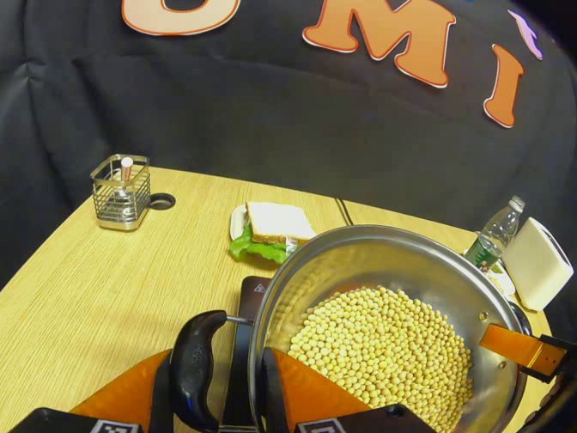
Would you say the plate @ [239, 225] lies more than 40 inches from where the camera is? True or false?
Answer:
false
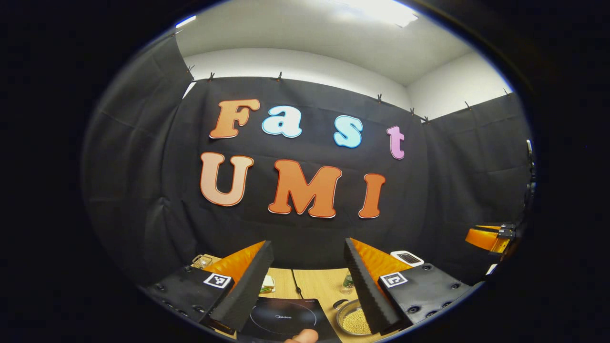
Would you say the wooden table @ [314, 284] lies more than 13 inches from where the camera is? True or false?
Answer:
true
